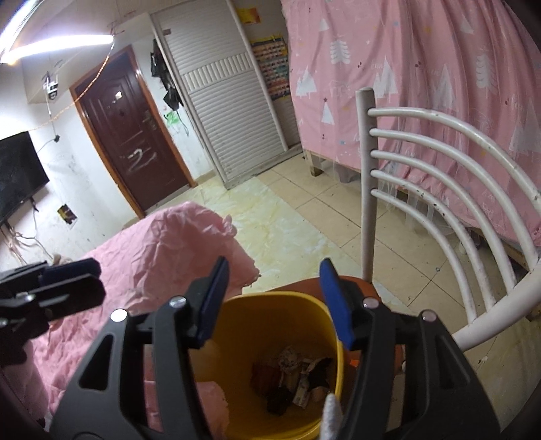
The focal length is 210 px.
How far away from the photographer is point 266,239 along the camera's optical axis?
1.350 metres

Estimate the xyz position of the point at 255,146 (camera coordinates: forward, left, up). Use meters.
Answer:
(2.014, 0.184, 0.675)

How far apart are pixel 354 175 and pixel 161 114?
84.06 inches

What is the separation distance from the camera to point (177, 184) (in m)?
2.451

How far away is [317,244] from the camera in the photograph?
46.52 inches

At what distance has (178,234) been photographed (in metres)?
0.325

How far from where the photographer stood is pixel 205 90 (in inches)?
61.10

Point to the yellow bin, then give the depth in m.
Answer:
(271, 338), 0.368 m

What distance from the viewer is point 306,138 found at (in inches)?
59.53

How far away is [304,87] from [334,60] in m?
0.343

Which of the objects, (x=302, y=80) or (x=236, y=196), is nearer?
(x=302, y=80)

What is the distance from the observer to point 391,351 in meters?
0.049

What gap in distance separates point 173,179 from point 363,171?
2.524 metres

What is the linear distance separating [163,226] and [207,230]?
8.8 cm

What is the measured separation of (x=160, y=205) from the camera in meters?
2.415

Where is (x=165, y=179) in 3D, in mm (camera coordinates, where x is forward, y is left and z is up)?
(2347, 1366, 421)

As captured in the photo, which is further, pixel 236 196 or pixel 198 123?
pixel 236 196

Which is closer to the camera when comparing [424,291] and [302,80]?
[424,291]
